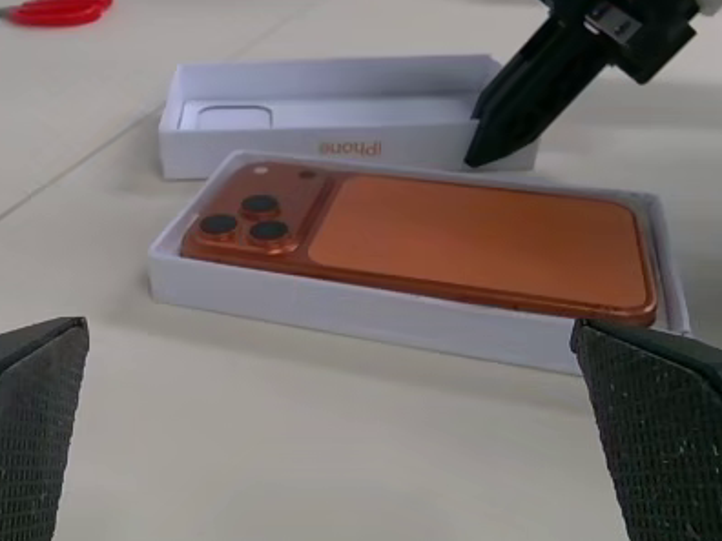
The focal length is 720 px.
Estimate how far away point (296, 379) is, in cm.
22.6
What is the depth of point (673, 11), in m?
0.268
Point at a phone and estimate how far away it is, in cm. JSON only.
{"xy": [542, 252], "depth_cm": 24.2}
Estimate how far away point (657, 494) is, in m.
0.082
